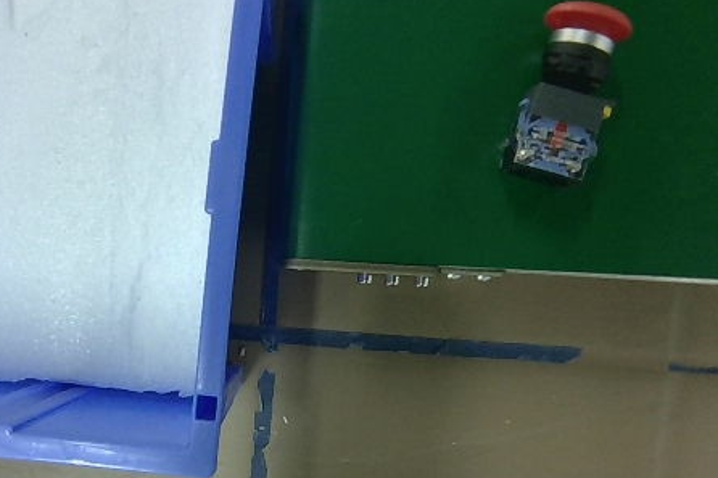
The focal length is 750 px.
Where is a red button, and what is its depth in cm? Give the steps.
Pixel: (593, 16)
Opposite edges: (549, 11), (631, 26)
Apparent span = √((631 − 549)² + (26 − 11)²) = 83 px
Physical span ≈ 3.8 cm
Depth = focal length × physical span / apparent span = 750 × 3.8 / 83 = 34.3 cm
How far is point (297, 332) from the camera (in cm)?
44.2
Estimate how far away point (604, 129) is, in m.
0.363
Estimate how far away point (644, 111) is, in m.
0.362
